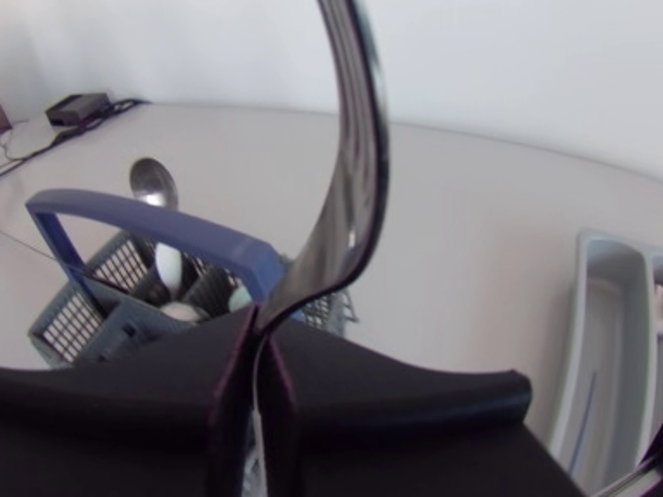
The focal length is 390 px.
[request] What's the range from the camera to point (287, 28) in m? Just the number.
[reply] 0.634
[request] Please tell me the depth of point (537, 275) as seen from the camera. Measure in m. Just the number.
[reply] 0.391
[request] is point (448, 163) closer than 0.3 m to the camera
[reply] Nope
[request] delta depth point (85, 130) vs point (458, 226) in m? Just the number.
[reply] 0.409
